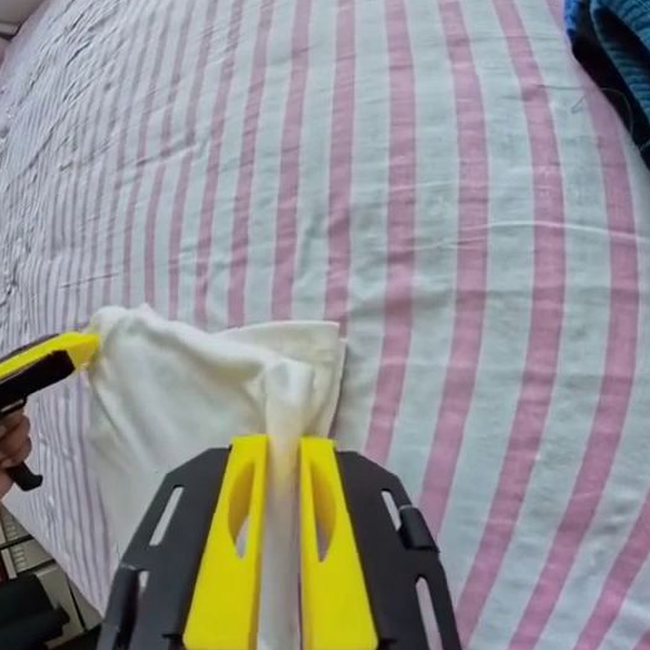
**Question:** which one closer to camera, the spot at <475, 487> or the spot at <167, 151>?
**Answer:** The spot at <475, 487>

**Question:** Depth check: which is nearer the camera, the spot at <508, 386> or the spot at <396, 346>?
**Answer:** The spot at <508, 386>

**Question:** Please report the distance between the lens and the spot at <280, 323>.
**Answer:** 206 millimetres

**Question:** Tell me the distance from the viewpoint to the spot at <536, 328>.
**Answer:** 151 millimetres

